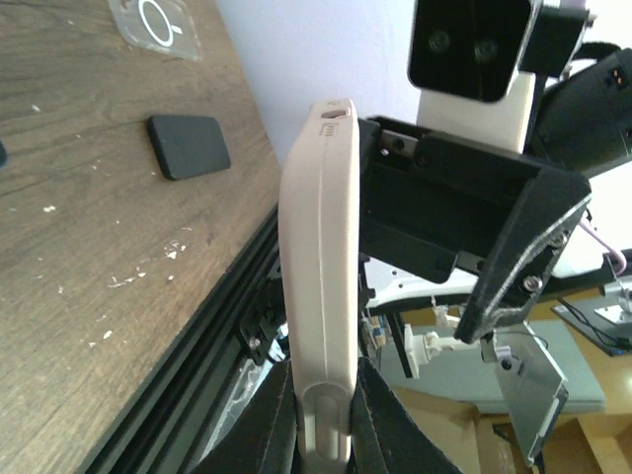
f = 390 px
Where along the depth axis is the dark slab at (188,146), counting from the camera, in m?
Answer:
0.449m.
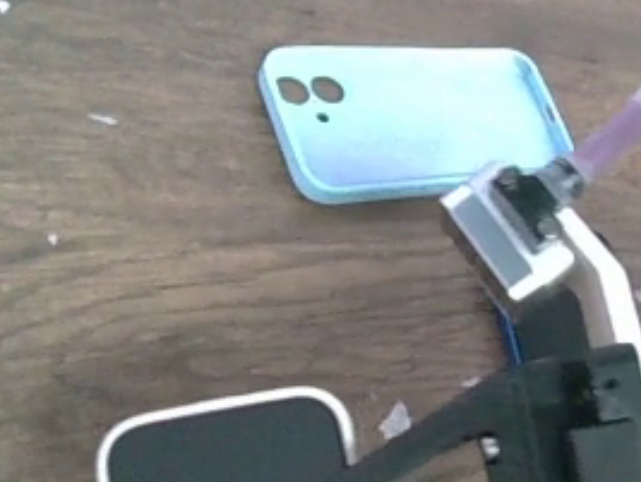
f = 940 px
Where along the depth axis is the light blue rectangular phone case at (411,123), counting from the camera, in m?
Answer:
0.449m.
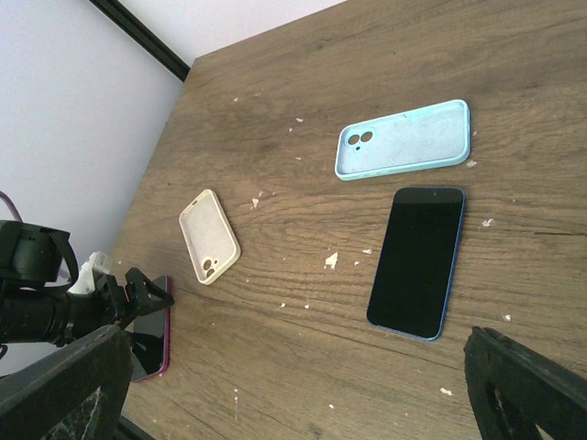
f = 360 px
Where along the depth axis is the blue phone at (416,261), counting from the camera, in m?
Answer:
0.340m.
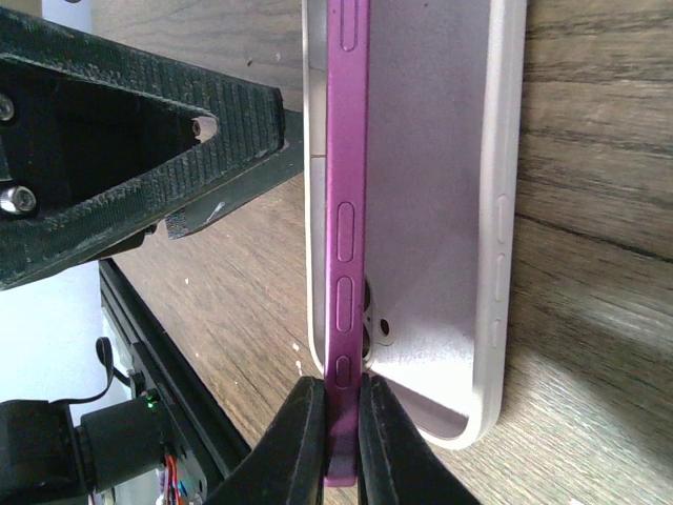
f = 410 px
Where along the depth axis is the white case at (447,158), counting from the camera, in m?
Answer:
0.116m.
